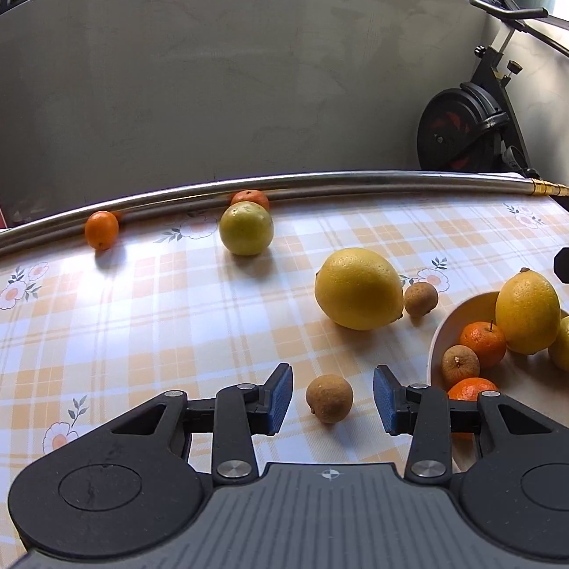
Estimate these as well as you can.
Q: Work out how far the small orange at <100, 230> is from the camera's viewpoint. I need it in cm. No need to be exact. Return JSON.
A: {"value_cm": 25}
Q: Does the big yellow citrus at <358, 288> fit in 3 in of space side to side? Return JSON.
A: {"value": true}
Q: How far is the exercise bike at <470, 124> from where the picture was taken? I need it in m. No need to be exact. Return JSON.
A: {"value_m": 1.05}
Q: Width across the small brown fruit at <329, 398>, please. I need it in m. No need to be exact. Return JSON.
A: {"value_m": 0.03}
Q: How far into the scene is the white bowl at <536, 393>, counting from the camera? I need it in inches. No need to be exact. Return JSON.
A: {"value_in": 8}
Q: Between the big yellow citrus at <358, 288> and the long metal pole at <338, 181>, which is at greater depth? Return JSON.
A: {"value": "long metal pole"}
